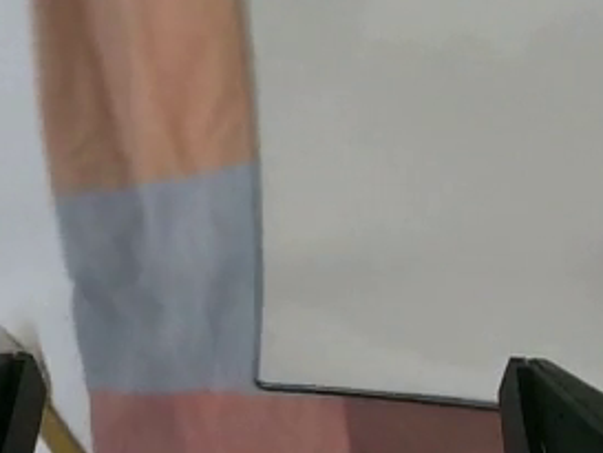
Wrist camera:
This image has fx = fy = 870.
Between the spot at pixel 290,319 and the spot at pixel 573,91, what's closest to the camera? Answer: the spot at pixel 573,91
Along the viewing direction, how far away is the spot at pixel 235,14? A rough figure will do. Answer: 37 centimetres
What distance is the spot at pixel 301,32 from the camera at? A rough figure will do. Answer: 35 centimetres
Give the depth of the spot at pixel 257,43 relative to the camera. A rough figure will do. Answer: 36 centimetres
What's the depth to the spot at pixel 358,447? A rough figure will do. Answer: 35 centimetres
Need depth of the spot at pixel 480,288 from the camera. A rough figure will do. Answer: 30 centimetres
